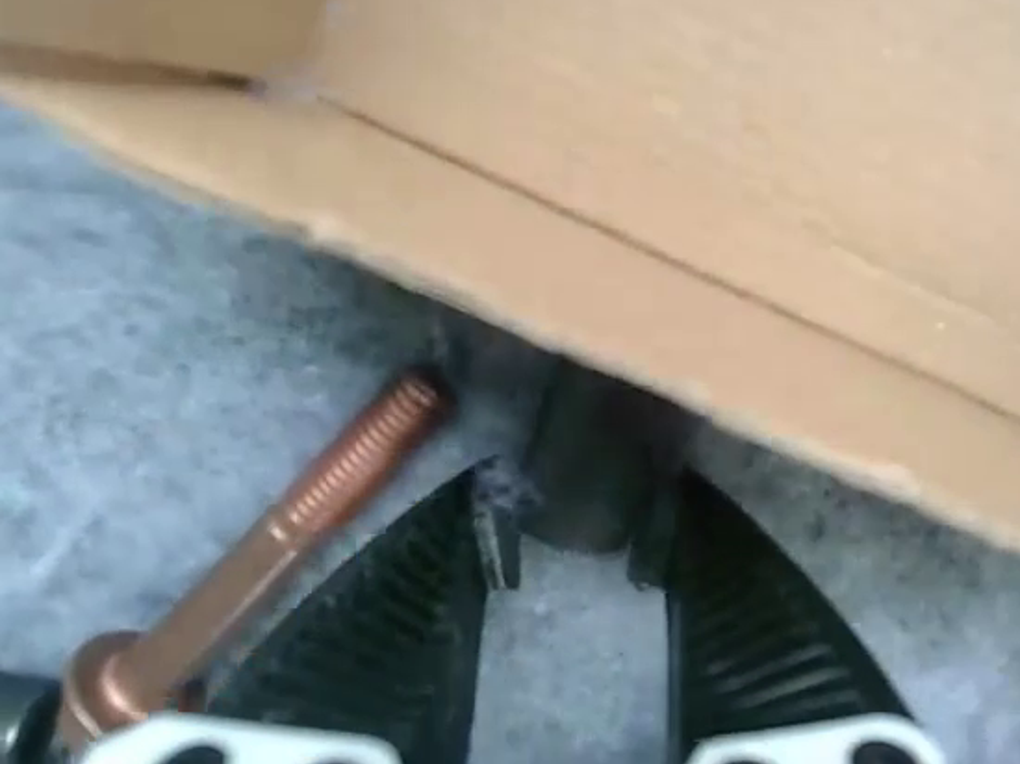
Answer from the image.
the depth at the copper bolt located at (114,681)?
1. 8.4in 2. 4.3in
2
